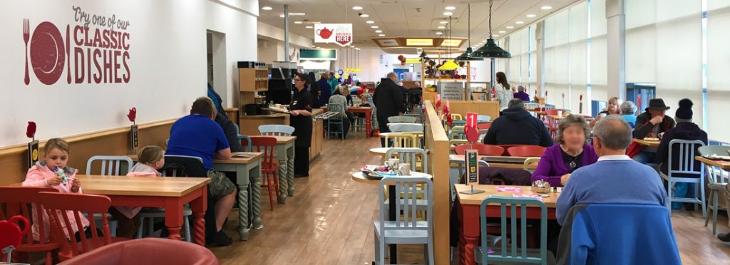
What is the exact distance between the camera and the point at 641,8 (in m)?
10.2

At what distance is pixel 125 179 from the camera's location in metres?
4.65

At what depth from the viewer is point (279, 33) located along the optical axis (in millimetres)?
19641

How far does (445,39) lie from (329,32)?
8801 mm

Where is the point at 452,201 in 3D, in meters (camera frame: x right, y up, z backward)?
(0.63, -0.50, -4.68)

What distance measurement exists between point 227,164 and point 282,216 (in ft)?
4.00

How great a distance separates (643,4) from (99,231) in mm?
8618

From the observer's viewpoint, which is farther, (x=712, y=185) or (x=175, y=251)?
(x=712, y=185)

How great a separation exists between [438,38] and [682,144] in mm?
14745

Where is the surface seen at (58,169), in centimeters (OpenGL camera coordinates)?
(-202, -24, -430)

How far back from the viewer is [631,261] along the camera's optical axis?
2801 mm

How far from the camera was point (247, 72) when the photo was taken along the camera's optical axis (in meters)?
10.1

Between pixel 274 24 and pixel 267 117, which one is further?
pixel 274 24

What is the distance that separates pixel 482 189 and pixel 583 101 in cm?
1062

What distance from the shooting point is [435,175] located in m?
4.25

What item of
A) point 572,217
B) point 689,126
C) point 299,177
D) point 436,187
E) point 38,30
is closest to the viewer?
point 572,217

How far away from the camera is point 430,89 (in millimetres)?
13766

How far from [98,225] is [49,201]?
1061 mm

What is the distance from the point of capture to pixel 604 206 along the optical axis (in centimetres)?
282

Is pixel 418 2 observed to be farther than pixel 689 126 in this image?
Yes

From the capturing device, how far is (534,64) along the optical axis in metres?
19.7

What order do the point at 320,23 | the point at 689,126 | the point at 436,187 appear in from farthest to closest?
1. the point at 320,23
2. the point at 689,126
3. the point at 436,187

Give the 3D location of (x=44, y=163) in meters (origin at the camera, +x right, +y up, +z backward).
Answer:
(-2.14, -0.21, -4.36)
